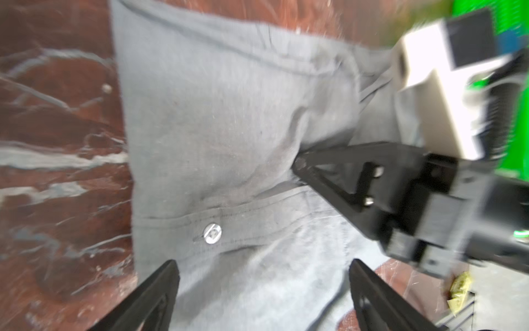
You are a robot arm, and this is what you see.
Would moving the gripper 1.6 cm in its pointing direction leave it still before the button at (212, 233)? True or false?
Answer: true
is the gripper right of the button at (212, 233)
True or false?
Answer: true
